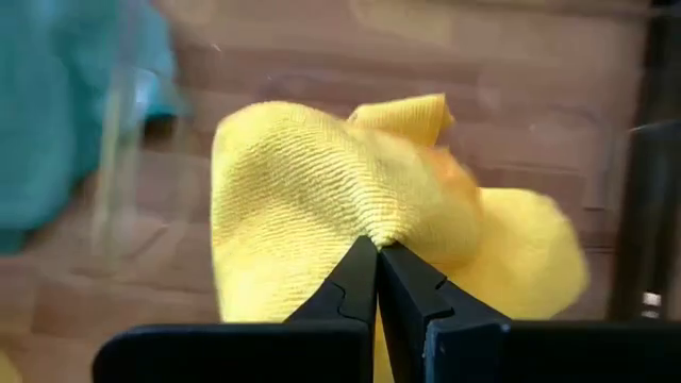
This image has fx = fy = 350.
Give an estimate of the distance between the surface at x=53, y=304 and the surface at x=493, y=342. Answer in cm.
29.8 centimeters

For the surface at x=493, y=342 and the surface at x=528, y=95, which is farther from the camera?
the surface at x=528, y=95

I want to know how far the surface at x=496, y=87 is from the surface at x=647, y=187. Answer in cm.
11.3 centimeters

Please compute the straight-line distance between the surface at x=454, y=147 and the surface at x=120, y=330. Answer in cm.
25.4 centimeters

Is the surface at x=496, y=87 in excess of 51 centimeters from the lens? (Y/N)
N

